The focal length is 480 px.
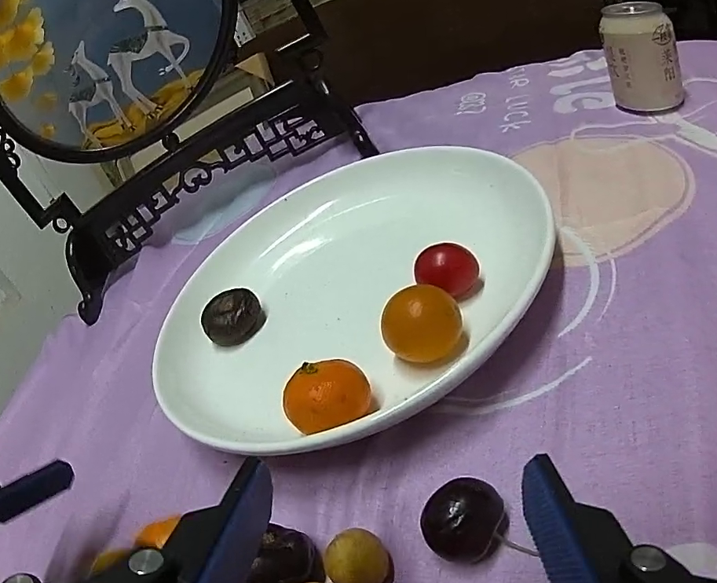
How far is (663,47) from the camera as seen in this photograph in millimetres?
289

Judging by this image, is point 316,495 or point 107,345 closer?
point 316,495

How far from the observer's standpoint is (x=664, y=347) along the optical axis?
0.176 m

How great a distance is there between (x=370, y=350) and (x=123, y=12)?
0.438 metres

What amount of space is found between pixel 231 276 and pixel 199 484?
0.167 meters

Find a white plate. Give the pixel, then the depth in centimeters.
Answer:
(510,199), 27.6 centimeters

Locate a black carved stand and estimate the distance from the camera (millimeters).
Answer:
(117, 26), 406 millimeters

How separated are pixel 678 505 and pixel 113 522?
298 millimetres

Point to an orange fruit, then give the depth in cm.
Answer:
(421, 322), 21.0 cm

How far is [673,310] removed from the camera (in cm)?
18.7

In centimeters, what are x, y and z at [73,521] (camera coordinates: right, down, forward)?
(-20.1, 15.0, 26.3)

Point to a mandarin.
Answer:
(327,397)

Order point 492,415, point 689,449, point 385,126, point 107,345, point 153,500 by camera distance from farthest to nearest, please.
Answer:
point 385,126 → point 107,345 → point 153,500 → point 492,415 → point 689,449

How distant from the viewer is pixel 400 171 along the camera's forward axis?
0.357 meters

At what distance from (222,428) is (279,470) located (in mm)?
39

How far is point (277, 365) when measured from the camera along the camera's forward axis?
10.90 inches

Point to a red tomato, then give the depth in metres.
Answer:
(447, 269), 0.240 metres

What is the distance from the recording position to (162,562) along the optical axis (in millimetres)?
71

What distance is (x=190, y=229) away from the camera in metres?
0.567

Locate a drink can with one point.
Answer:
[643, 57]

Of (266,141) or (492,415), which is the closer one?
(492,415)

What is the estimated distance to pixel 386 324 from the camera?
220mm

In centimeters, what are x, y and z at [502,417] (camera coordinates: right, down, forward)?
(6.1, 5.3, 19.4)
